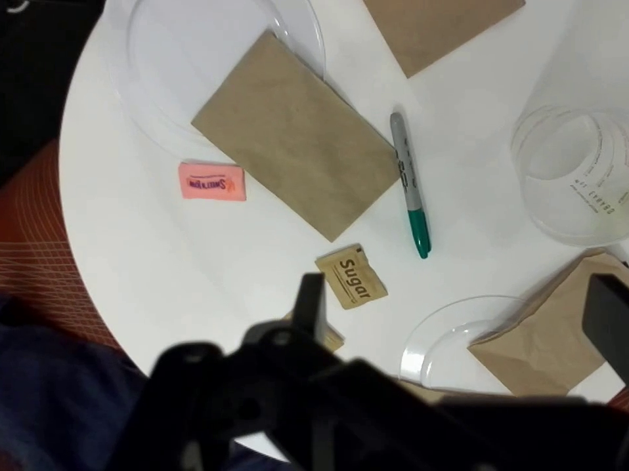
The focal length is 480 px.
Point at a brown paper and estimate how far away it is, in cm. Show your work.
Pixel: (273, 119)
Edge pixels: (228, 76), (369, 206)
Size in the image = sqrt((369 - 228)^2 + (206 - 76)^2) = 192 px
Physical size ≈ 16.1 cm
Depth = focal length * physical size / size in the image = 480 * 16.1 / 192 = 40.3 cm
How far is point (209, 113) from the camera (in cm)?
40.4
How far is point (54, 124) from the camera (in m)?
1.16
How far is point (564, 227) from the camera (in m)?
0.35
